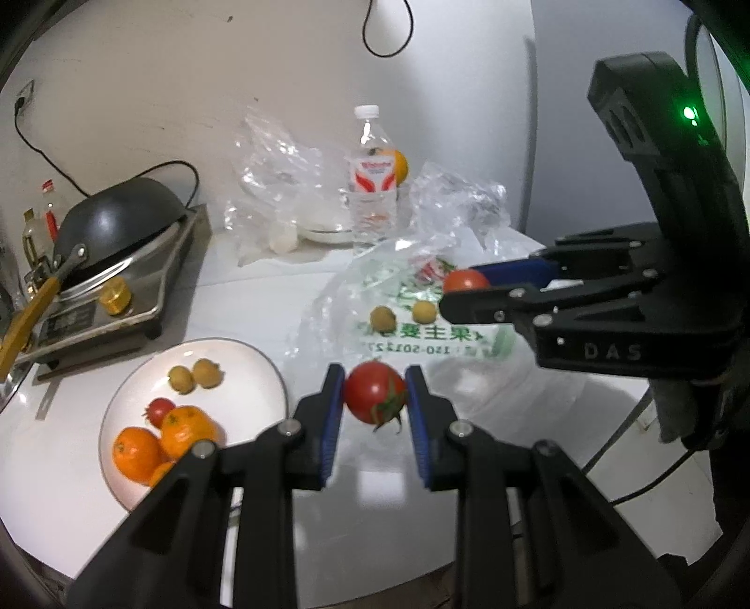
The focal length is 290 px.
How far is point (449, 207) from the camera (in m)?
0.340
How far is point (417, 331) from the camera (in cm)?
29.2
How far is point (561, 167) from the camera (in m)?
0.513
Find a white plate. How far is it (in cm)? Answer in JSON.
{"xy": [248, 400], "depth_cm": 21.1}
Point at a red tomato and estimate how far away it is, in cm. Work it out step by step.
Location: (373, 388)
Opposite edges: (367, 423), (382, 362)
Size in pixels = sqrt((382 - 367)^2 + (423 - 362)^2) = 63 px
Actual size: about 2.5 cm
Distance from the camera = focal length * actual size / size in pixels = 290 * 2.5 / 63 = 11.5 cm
